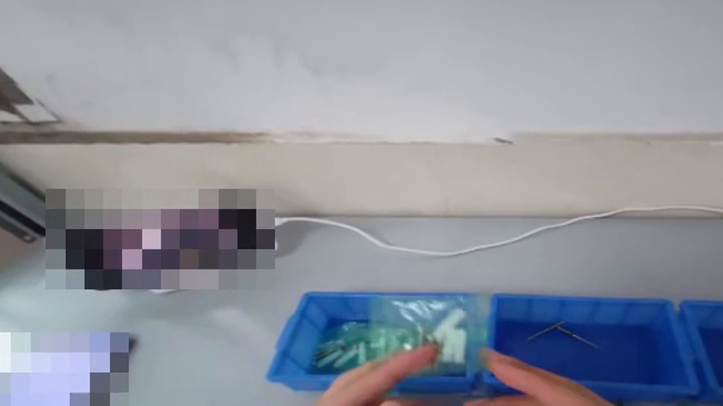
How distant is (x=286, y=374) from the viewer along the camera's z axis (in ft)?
1.03

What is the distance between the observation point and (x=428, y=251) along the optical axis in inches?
17.82

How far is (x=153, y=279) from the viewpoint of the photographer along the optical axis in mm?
453

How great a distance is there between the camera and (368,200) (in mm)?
510

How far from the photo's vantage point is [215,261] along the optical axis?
1.522ft

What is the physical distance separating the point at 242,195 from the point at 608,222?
39.6 centimetres

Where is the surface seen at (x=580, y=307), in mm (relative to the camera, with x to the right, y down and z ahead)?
(174, 110, 297)

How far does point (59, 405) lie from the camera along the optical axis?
0.40 metres

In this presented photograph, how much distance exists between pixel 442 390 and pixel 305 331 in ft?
0.42

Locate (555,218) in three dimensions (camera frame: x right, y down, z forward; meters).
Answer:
(0.231, 0.021, 0.470)

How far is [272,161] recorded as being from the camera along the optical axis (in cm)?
50.2

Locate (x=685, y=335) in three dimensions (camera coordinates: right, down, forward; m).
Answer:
(0.229, 0.123, 0.238)

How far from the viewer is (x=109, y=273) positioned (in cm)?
44.6

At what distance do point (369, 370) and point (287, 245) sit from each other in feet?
0.93

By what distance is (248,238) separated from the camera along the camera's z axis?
1.554 ft
